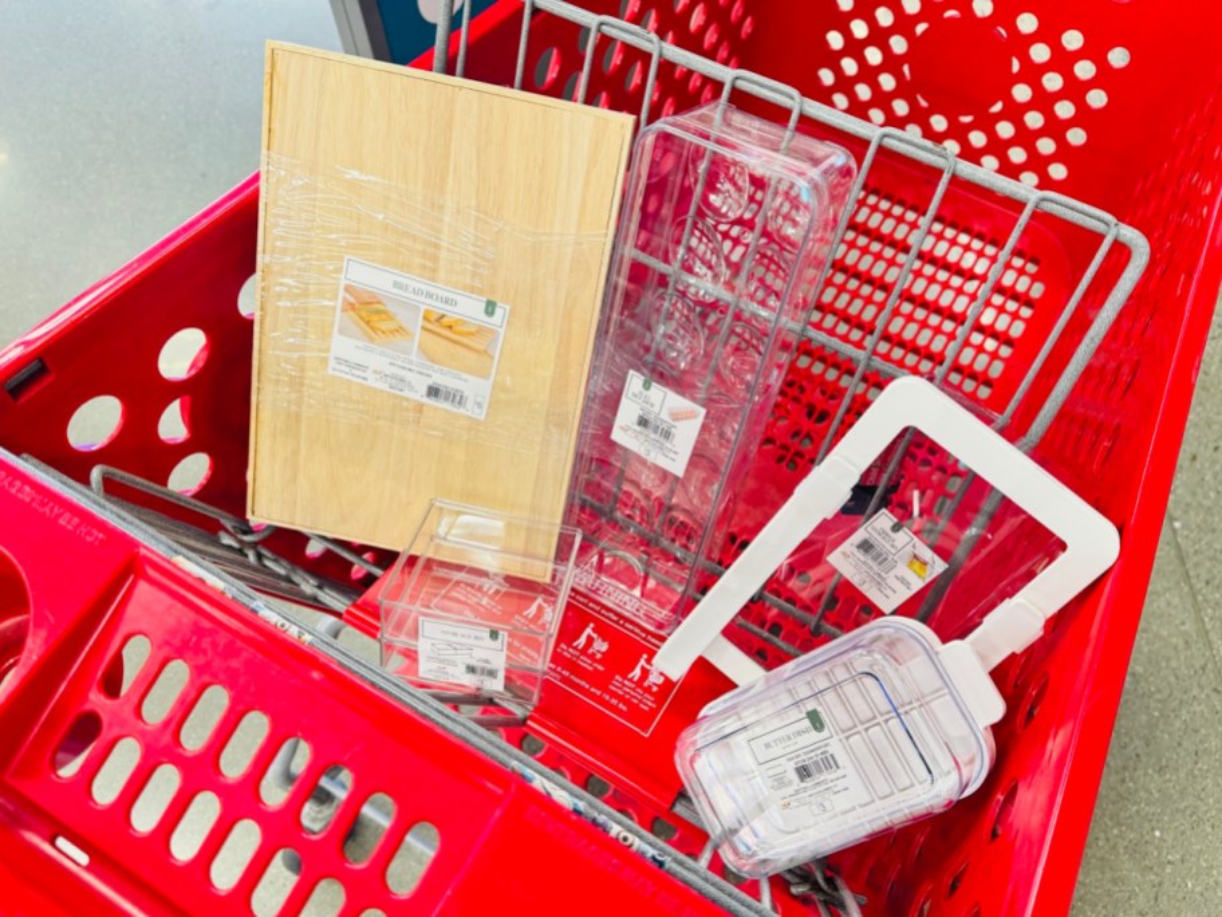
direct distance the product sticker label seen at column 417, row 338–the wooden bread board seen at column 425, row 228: 8.4 cm
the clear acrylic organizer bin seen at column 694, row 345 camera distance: 106.0 cm
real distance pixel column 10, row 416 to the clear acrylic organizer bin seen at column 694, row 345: 47.5 cm
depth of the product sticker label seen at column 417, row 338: 107.6 cm
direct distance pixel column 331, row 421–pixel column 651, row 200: 30.6 cm
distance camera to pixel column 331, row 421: 112.4 cm
